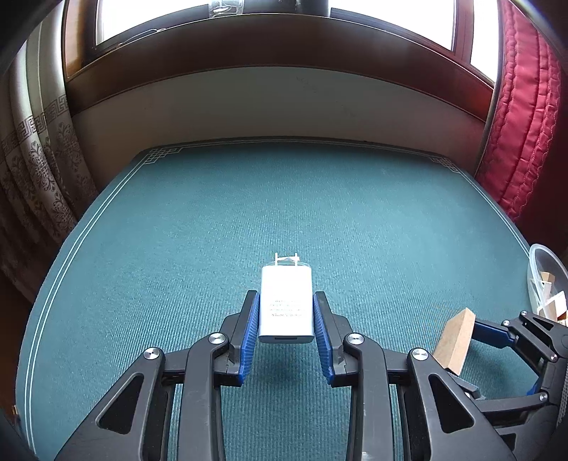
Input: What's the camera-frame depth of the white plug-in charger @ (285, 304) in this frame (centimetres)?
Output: In this image, the depth of the white plug-in charger @ (285, 304) is roughly 11.1 centimeters.
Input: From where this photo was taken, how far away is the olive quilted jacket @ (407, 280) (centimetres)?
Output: The camera can't see the olive quilted jacket from here.
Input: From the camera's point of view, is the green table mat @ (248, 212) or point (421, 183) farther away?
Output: Comparing point (421, 183) with the green table mat @ (248, 212), the object at greater depth is point (421, 183).
